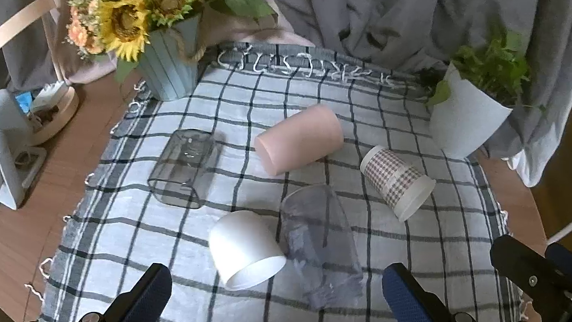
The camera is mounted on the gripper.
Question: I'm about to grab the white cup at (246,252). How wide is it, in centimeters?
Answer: 6.3 centimeters

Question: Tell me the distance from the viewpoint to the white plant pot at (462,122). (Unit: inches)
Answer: 13.5 inches

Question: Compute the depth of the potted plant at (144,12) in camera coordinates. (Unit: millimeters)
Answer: 223 millimeters

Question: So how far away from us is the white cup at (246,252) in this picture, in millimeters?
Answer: 231 millimeters

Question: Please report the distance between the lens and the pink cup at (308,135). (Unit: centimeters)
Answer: 32.5 centimeters

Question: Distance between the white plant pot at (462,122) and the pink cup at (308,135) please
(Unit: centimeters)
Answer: 28.0 centimeters

